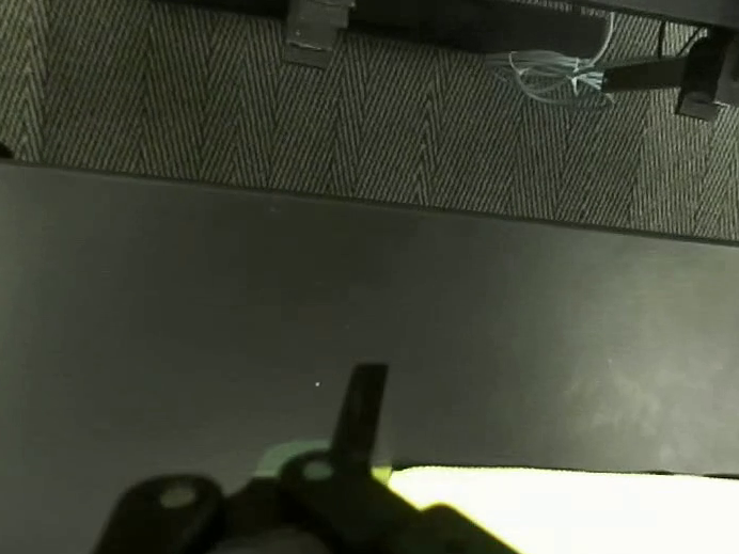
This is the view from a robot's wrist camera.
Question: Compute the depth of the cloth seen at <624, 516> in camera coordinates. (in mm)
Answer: It's about 417 millimeters away.

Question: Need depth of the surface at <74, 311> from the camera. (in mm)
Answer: Its depth is about 365 millimeters.

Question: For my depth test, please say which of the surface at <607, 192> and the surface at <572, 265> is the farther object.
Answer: The surface at <607, 192> is the more distant one.

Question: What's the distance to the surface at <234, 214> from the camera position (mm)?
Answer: Looks like 362 millimeters.

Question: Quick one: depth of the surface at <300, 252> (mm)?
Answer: 369 millimeters.

